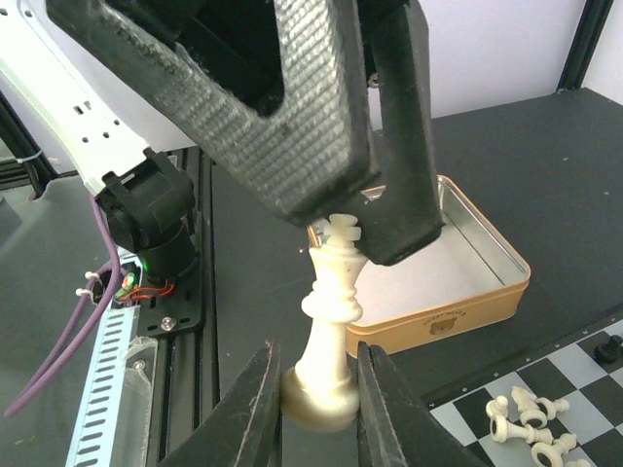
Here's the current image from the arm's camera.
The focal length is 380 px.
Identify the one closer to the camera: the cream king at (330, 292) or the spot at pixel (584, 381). the cream king at (330, 292)
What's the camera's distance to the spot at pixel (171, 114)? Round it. 7 cm
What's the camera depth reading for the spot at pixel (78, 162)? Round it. 35 cm
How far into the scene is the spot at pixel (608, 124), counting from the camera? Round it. 61 cm
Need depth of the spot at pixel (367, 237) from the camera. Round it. 9 cm
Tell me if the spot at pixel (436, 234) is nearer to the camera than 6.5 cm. nope
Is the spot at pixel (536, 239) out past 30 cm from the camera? yep
